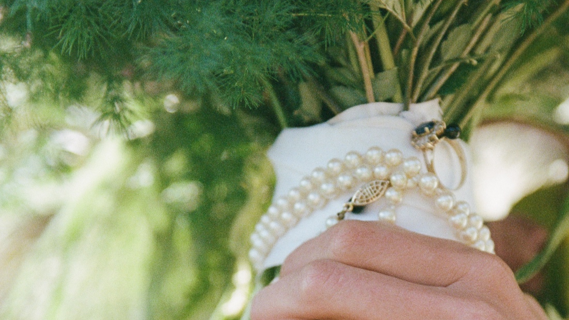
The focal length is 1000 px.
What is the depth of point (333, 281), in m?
0.291
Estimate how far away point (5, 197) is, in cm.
44.5
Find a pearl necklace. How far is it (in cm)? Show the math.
Location: (358, 181)
Endpoints: (269, 207), (469, 205)
Span in pixels = sqrt((469 - 269)^2 + (207 - 205)^2) = 200 px
Physical span: about 6.2 cm
Distance = focal length * physical span / span in pixels = 1000 * 6.2 / 200 = 31.0 cm
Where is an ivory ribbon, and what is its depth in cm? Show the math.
Location: (361, 138)
Endpoints: (278, 177), (468, 156)
Span in pixels = sqrt((468 - 278)^2 + (177 - 156)^2) = 191 px
Physical span: about 6.1 cm
Distance = focal length * physical span / span in pixels = 1000 * 6.1 / 191 = 31.9 cm
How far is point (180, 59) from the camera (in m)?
0.278
